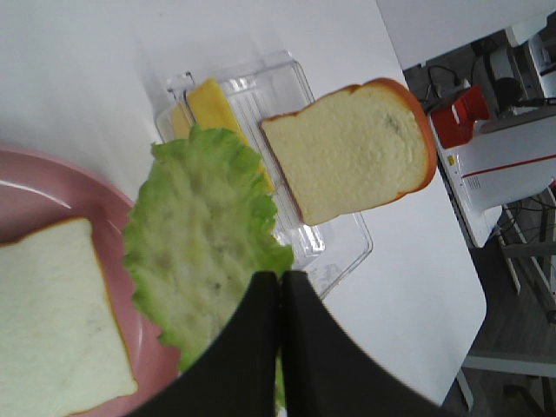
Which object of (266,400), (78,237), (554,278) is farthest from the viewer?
(554,278)

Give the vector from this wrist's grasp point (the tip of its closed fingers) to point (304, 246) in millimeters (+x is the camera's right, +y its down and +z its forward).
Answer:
(26, 21, 279)

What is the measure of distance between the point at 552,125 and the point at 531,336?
183.4cm

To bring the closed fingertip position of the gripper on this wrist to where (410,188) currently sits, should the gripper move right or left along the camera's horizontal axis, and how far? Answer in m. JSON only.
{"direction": "right", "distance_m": 0.103}

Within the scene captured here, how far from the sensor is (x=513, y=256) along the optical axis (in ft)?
8.519

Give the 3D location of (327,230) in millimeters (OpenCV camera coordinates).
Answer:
(51, 40, 420)

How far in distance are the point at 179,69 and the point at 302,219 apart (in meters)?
0.172

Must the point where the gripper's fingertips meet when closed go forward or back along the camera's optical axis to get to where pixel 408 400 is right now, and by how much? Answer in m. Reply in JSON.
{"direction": "back", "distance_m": 0.059}

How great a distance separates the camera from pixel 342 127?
1.125 ft

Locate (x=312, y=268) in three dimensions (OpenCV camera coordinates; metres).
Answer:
(0.033, 0.072, 0.391)

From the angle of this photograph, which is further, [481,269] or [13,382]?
[481,269]

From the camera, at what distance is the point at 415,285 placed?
528mm

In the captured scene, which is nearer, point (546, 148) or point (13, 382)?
point (13, 382)

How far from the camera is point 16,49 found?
0.267 metres

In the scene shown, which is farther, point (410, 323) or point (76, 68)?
point (410, 323)

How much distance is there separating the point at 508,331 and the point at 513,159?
1.391 metres

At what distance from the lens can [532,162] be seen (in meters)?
1.578

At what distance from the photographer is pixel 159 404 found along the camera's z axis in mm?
62

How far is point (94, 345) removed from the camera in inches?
9.30

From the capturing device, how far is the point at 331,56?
19.68 inches

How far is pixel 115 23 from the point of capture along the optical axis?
317mm

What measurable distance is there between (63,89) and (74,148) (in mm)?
40

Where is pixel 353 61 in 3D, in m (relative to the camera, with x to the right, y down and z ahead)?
(0.095, -0.159, 0.532)

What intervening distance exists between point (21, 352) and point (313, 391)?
0.657 ft

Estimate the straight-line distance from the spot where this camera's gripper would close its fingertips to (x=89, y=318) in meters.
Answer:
0.160

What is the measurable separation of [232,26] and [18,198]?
244 mm

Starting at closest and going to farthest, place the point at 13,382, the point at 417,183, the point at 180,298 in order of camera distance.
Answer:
the point at 180,298
the point at 13,382
the point at 417,183
